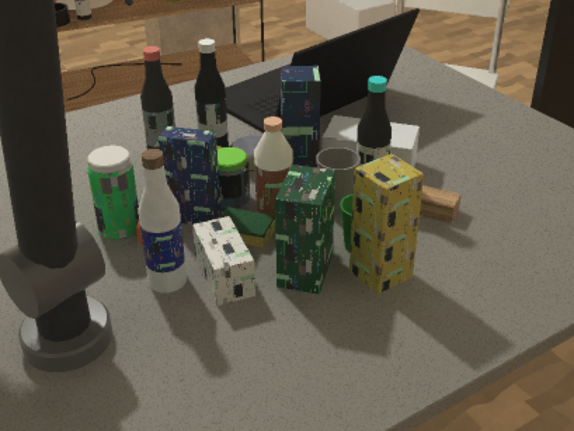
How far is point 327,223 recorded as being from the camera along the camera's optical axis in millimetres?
1114

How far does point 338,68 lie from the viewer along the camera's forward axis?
1.50m

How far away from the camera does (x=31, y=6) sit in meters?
0.70

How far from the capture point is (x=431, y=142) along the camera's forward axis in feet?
4.95

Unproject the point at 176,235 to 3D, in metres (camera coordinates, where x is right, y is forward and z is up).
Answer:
(-0.164, 1.091, -0.029)

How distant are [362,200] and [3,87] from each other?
0.53 metres

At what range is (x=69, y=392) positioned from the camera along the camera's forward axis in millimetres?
983

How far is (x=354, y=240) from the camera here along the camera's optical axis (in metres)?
1.14

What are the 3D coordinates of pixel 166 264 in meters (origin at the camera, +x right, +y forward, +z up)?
(-0.181, 1.109, -0.073)

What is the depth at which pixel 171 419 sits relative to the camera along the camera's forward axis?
0.95 metres

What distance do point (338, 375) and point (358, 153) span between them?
17.20 inches

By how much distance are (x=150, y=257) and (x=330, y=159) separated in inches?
14.81

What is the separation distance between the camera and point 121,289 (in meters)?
1.15

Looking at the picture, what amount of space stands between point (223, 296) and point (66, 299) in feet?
0.78

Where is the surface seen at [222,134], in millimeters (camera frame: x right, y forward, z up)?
(-128, 1453, 162)

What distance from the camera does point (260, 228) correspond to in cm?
122.5
